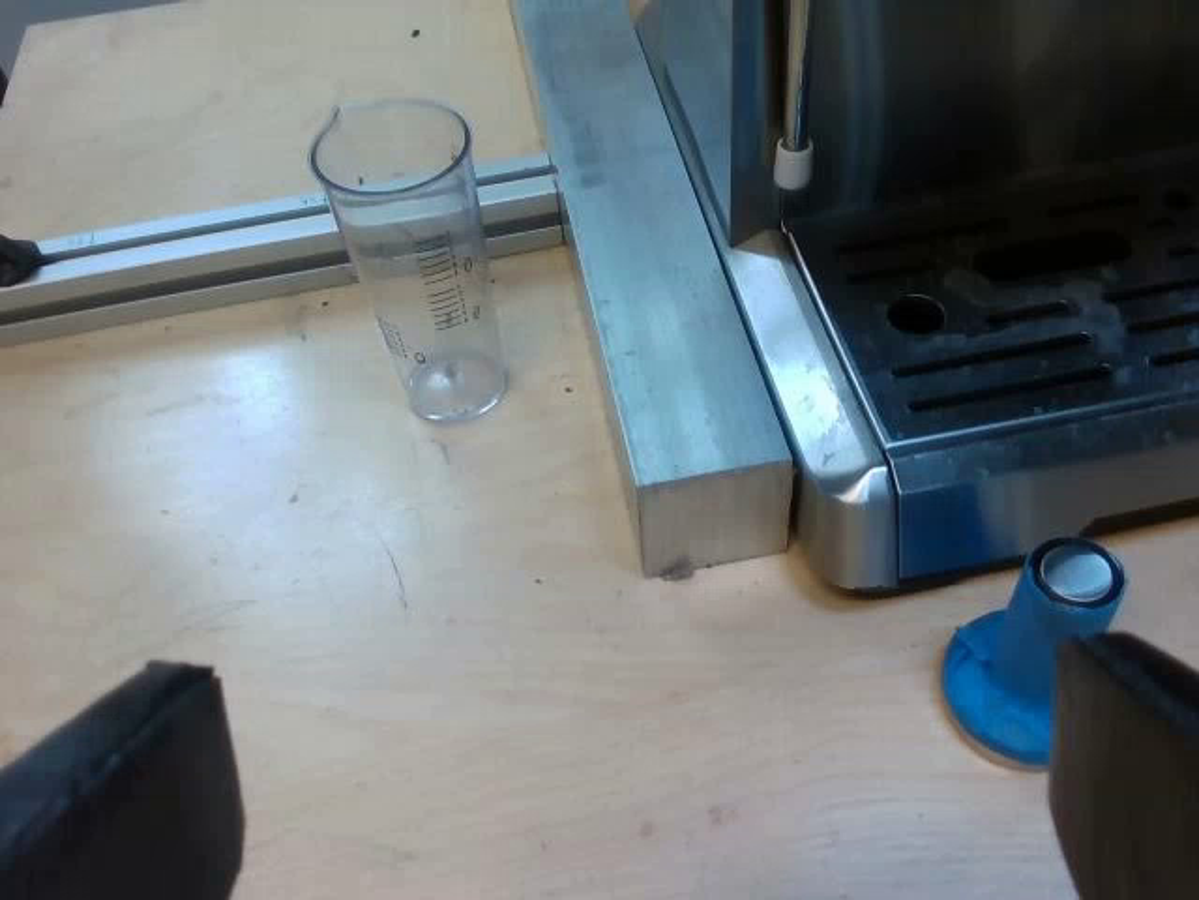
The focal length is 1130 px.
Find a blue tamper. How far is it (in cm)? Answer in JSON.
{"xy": [1035, 647], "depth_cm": 31.6}
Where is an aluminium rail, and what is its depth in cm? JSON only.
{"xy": [171, 254], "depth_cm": 48.1}
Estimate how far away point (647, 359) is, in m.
0.392
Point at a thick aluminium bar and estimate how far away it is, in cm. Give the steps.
Location: (656, 319)
Endpoints: (585, 290), (718, 260)
Apparent span = sqrt((718 - 585)^2 + (290 - 260)^2) = 136 px
Actual span: about 5.1 cm
Depth = focal length * actual span / apparent span = 1130 * 5.1 / 136 = 42.4 cm
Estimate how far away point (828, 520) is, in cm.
35.6
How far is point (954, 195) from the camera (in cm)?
42.4
